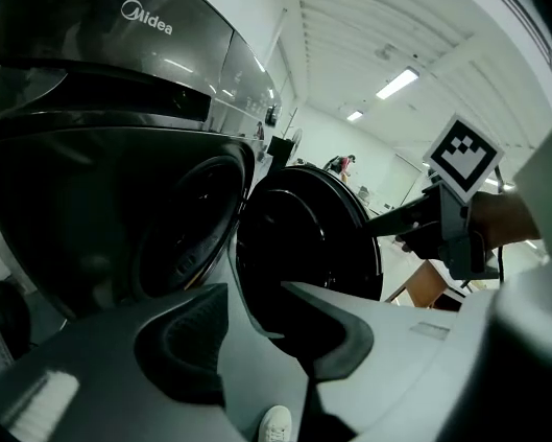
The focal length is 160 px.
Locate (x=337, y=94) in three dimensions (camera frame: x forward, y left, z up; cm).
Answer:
(311.9, -162.4, 305.0)

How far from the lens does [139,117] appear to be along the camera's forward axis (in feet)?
0.258

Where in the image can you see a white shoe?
(276, 425)

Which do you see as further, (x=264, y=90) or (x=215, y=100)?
(x=264, y=90)

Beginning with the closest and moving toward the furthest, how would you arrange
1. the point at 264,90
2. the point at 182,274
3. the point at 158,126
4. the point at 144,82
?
the point at 144,82, the point at 158,126, the point at 264,90, the point at 182,274

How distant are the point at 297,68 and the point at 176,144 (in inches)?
149.59

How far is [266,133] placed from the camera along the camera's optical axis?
0.382 meters

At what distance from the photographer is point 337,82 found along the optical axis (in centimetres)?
257.8

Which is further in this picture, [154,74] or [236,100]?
[236,100]

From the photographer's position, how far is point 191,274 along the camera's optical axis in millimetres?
420

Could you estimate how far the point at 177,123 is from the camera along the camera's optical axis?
0.384 feet

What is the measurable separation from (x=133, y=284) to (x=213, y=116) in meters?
0.272

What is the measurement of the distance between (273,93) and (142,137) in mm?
319

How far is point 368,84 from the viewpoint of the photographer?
2.164m

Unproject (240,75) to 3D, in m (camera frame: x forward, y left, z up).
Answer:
(0.155, 0.041, 0.192)

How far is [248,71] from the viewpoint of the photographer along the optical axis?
16.5 cm

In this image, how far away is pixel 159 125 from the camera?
0.327 feet

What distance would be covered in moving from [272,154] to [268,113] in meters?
1.802
